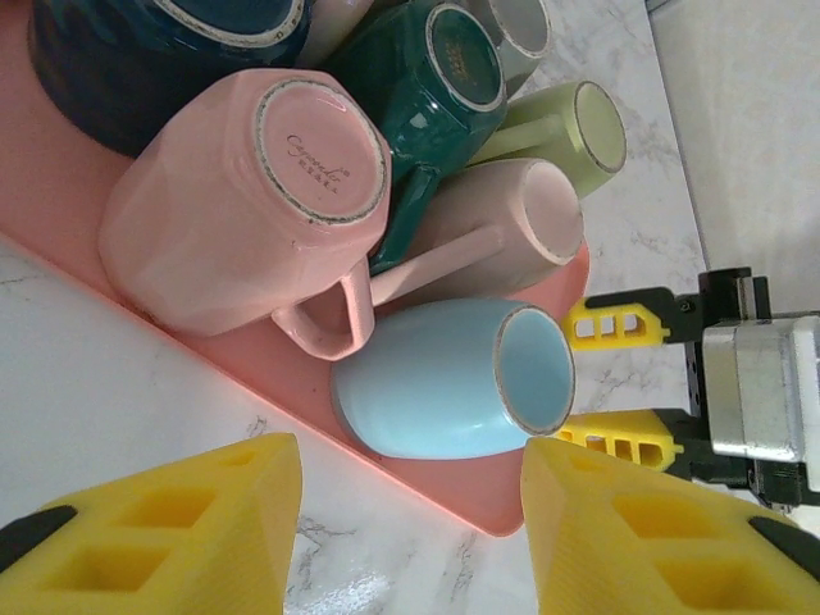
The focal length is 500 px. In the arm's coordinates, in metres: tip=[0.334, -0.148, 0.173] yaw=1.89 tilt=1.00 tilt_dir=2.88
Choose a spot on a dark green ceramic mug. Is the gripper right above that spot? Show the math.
Dark green ceramic mug: at (410, 104)
Where the gripper would land: (170, 446)
Offset right in the picture ≈ 0.045 m
Offset up in the picture ≈ 0.134 m
Picture right, in the arm's axes = (cos(yaw), sin(yaw)) = (cos(1.89), sin(1.89)) = (-0.314, 0.949)
Picture up, in the arm's axes = (-sin(yaw), cos(yaw)) = (-0.949, -0.314)
Move = offset right × picture right + offset up × picture up = 0.045 × (-0.314, 0.949) + 0.134 × (-0.949, -0.314) = (-0.141, 0.001) m
New position = tip + move = (0.334, -0.148) + (-0.141, 0.001) = (0.193, -0.147) m
Distance to move = √((-0.141)² + 0.001²) = 0.141 m
Lined up (within 0.02 m)? 0.141 ≥ 0.02, so no
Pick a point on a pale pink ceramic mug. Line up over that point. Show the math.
Pale pink ceramic mug: at (245, 206)
Where the gripper would land: (170, 446)
Offset right in the picture ≈ -0.018 m (measured in the arm's xy plane; from this camera angle, the point appears right of the landing spot)
Offset up in the picture ≈ 0.066 m
Picture right, in the arm's axes = (cos(yaw), sin(yaw)) = (cos(1.89), sin(1.89)) = (-0.314, 0.949)
Picture up, in the arm's axes = (-sin(yaw), cos(yaw)) = (-0.949, -0.314)
Move = offset right × picture right + offset up × picture up = -0.018 × (-0.314, 0.949) + 0.066 × (-0.949, -0.314) = (-0.057, -0.038) m
New position = tip + move = (0.334, -0.148) + (-0.057, -0.038) = (0.277, -0.186) m
Distance to move = √((-0.057)² + (-0.038)²) = 0.069 m
Lined up to begin with (within 0.02 m)? 0.069 ≥ 0.02, so no
